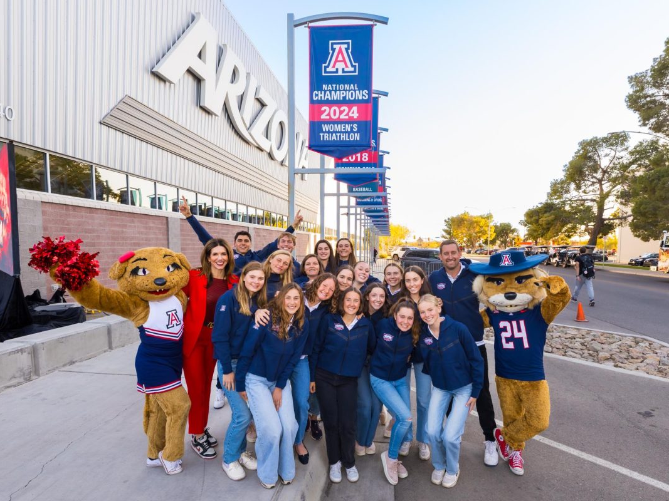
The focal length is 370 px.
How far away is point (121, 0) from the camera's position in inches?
361

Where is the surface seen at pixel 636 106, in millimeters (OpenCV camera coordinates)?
(19553, -9359, 24118)

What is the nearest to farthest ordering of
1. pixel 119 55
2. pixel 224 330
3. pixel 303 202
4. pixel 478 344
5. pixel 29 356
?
pixel 224 330
pixel 478 344
pixel 29 356
pixel 119 55
pixel 303 202

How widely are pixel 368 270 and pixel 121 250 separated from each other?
772 cm

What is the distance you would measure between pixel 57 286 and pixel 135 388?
472 cm

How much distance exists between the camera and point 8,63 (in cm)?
654

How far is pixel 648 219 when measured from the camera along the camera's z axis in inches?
915

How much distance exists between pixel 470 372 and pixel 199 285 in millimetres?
2317

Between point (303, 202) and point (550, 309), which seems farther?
point (303, 202)

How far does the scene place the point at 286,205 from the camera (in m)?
23.9

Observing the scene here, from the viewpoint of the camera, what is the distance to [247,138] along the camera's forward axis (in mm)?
17122

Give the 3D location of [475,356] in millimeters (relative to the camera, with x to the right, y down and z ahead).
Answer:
(1126, 848, 2970)

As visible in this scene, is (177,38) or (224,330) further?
(177,38)

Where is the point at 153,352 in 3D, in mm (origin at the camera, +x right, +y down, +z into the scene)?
(-1304, 739, 2674)

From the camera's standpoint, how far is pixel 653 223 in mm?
24485

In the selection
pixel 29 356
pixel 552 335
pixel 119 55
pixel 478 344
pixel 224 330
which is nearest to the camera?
pixel 224 330

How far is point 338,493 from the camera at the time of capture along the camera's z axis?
2.88 meters

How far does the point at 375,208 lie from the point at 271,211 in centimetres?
595

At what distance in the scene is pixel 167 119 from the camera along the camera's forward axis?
11055mm

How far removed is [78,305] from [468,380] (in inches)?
245

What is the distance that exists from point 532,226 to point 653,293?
3297cm

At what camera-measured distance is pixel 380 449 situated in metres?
3.44

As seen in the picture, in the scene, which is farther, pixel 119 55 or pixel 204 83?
pixel 204 83
